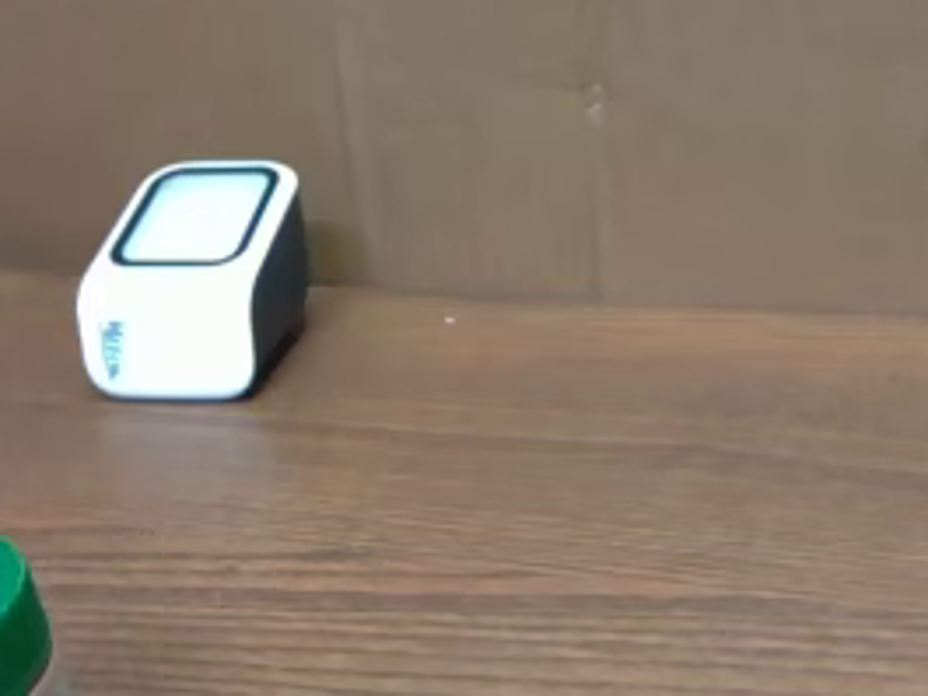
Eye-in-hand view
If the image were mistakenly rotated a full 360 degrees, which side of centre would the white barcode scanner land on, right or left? Left
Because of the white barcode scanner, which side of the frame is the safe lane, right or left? Right
